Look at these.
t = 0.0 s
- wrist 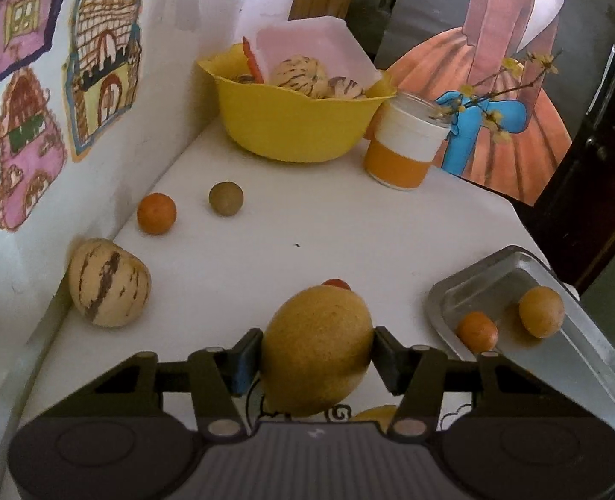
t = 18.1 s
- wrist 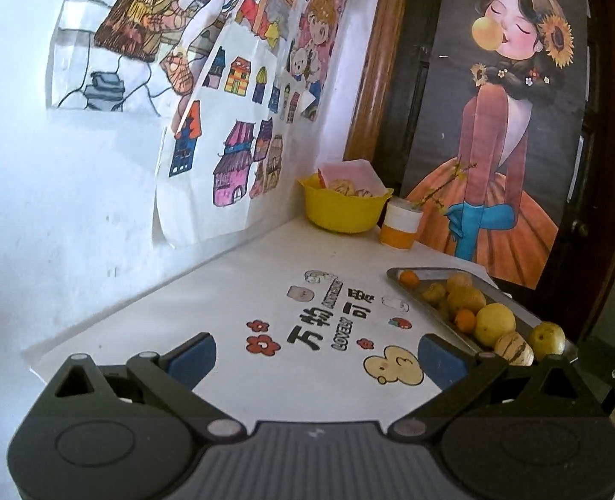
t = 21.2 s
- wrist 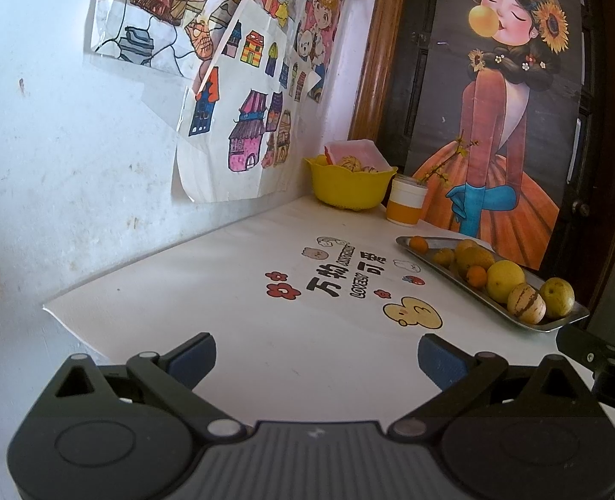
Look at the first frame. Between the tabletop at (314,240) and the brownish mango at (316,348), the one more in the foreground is the brownish mango.
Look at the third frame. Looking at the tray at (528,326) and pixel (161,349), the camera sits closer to pixel (161,349).
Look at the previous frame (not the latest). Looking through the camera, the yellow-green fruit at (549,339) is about 282 millimetres away.
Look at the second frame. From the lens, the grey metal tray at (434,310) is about 387 millimetres away.
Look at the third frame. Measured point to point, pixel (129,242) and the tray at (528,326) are 403 millimetres apart.
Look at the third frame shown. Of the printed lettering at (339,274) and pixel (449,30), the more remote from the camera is pixel (449,30).
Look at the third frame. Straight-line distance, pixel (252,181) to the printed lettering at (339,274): 195 millimetres.
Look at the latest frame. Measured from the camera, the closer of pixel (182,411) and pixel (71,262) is pixel (182,411).
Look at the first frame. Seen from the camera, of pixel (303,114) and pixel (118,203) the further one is pixel (303,114).
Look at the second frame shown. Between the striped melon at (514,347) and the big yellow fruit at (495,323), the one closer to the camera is the striped melon.
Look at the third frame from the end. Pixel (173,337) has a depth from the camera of 160 millimetres.
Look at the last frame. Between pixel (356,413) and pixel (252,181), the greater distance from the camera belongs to pixel (252,181).
